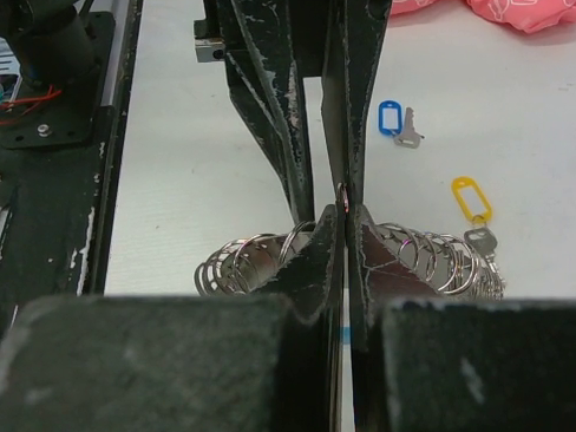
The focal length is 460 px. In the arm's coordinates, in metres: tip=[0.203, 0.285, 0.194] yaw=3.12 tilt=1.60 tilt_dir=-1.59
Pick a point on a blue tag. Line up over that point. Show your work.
Blue tag: at (390, 111)
Going straight down, the gripper lands at: (322, 380)
Offset right in the image ≈ 0.057 m
Offset up in the image ≈ 0.246 m
Image right, in the arm's axes = (cos(yaw), sin(yaw)) = (cos(3.12), sin(3.12)) = (-1.000, 0.022)
Image up, in the arm's axes = (-sin(yaw), cos(yaw)) = (-0.022, -1.000)
Move = offset right · image right + offset up · image up = 0.057 · (-1.000, 0.022) + 0.246 · (-0.022, -1.000) = (-0.062, -0.245) m
Target = tip + move = (0.203, 0.285) + (-0.062, -0.245) = (0.141, 0.040) m
Length of the move = √((-0.062)² + (-0.245)²) = 0.253 m
Lined up already (within 0.02 m)? 0.253 ≥ 0.02, so no
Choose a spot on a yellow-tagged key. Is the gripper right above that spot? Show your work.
Yellow-tagged key: at (478, 213)
Going straight down, the gripper lands at: (322, 380)
Offset right in the image ≈ 0.123 m
Offset up in the image ≈ 0.131 m
Image right, in the arm's axes = (cos(yaw), sin(yaw)) = (cos(3.12), sin(3.12)) = (-1.000, 0.022)
Image up, in the arm's axes = (-sin(yaw), cos(yaw)) = (-0.022, -1.000)
Move = offset right · image right + offset up · image up = 0.123 · (-1.000, 0.022) + 0.131 · (-0.022, -1.000) = (-0.126, -0.128) m
Target = tip + move = (0.203, 0.285) + (-0.126, -0.128) = (0.077, 0.157) m
Length of the move = √((-0.126)² + (-0.128)²) = 0.180 m
Lined up (within 0.02 m)? 0.180 ≥ 0.02, so no
